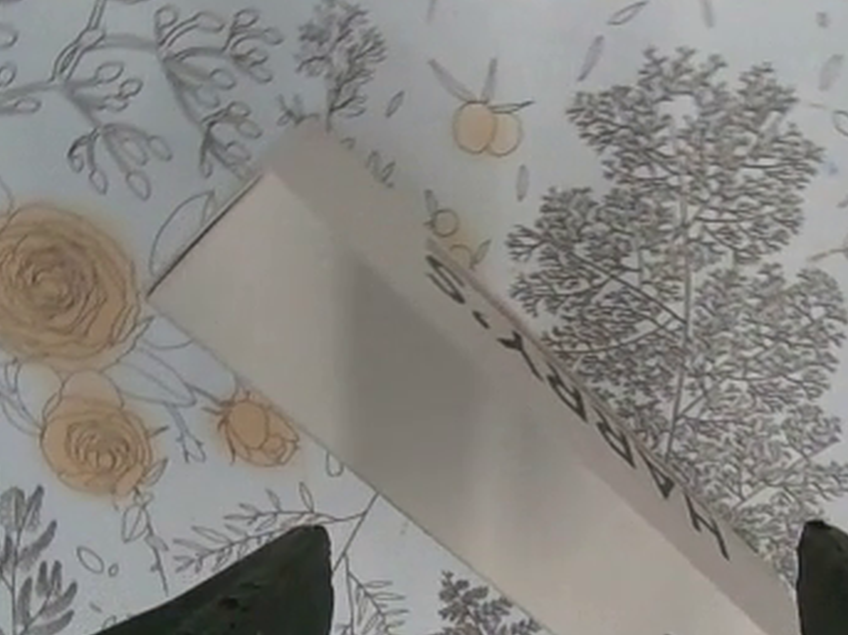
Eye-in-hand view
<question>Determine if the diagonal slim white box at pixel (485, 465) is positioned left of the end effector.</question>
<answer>yes</answer>
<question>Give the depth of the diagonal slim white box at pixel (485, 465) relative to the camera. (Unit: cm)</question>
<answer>The depth is 18.6cm.</answer>
